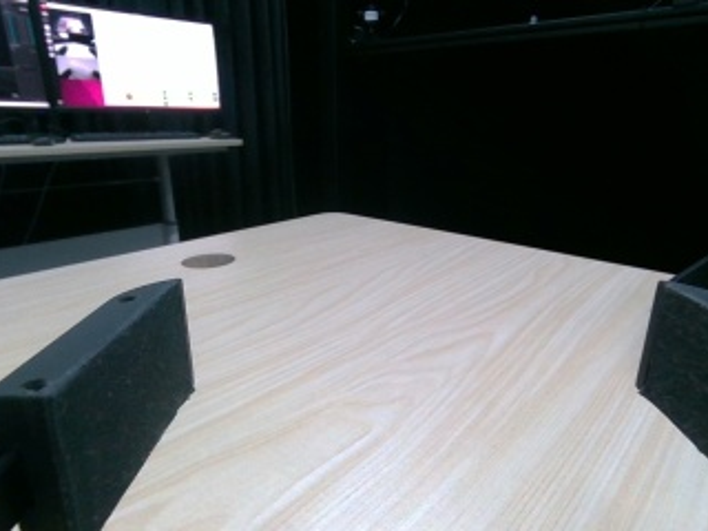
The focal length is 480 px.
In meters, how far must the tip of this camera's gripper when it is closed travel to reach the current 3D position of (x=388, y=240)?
0.42

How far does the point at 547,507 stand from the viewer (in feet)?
0.57

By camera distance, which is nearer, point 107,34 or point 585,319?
point 585,319

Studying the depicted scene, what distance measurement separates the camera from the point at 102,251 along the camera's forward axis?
1.96 metres

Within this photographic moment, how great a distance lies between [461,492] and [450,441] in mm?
30

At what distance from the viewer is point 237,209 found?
2.60 meters

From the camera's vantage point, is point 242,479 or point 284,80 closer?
point 242,479

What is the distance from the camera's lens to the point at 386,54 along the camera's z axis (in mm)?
1506

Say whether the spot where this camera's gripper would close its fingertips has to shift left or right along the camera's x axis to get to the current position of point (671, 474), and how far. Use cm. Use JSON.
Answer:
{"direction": "right", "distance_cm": 11.5}

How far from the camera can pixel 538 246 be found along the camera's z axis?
134.8 cm

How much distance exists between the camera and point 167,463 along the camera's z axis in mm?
199

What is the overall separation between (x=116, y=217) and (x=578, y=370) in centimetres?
216.8

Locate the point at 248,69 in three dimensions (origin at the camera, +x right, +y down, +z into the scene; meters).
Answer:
(-0.532, -0.996, 2.458)

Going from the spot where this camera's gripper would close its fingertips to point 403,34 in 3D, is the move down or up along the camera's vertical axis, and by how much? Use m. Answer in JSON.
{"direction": "up", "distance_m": 0.744}

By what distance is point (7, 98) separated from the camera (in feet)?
5.33

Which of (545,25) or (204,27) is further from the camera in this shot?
(204,27)

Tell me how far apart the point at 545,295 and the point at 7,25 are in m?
1.94

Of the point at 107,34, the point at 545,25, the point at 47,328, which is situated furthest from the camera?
the point at 107,34

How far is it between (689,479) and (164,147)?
5.567 ft

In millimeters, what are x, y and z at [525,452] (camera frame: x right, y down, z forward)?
(74, 80, 203)

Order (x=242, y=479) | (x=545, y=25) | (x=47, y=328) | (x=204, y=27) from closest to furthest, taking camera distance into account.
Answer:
1. (x=242, y=479)
2. (x=47, y=328)
3. (x=545, y=25)
4. (x=204, y=27)

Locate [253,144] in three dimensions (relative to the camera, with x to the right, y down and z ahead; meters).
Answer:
(-0.533, -0.642, 2.577)

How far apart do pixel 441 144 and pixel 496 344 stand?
52.57 inches

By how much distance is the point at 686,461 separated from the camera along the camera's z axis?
19.6cm

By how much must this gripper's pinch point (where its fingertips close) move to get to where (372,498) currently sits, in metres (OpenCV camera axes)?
(-0.007, 0.080, 0.065)

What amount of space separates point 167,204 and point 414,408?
200.5 cm

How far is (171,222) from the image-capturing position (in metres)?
2.07
